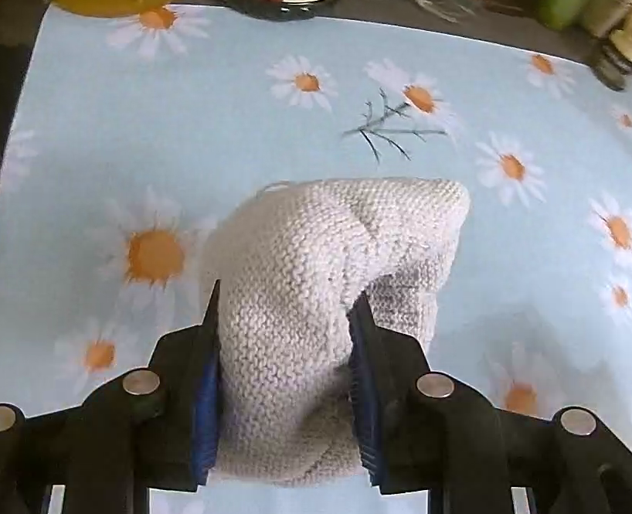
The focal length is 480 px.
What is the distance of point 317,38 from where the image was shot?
0.937 ft

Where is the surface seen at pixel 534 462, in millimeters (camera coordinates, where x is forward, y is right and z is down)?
(71, 37, 36)

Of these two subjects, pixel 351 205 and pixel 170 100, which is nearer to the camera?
pixel 351 205

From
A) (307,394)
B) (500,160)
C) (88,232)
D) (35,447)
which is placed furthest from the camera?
(500,160)

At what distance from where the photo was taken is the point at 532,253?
0.267 metres

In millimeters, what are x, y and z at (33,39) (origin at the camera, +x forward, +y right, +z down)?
(227, -170, -124)

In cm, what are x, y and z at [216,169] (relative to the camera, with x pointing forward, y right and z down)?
(23.1, -4.9, -4.3)

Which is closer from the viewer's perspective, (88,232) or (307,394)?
(307,394)

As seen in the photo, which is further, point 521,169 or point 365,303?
point 521,169

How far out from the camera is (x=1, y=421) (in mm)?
66

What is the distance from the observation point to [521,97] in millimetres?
322

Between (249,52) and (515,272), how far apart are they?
204 millimetres

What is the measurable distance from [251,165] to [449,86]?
156mm

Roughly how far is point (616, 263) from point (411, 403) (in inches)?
11.08

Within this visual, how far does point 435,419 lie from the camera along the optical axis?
77 millimetres

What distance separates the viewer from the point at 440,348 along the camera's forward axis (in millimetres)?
229

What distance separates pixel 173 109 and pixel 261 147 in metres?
0.052

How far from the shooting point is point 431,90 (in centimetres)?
29.4

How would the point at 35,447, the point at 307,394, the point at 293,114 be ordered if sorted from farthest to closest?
1. the point at 293,114
2. the point at 307,394
3. the point at 35,447

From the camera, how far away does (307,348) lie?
90 millimetres

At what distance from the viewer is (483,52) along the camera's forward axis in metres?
0.329

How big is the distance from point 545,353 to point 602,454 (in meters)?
0.200
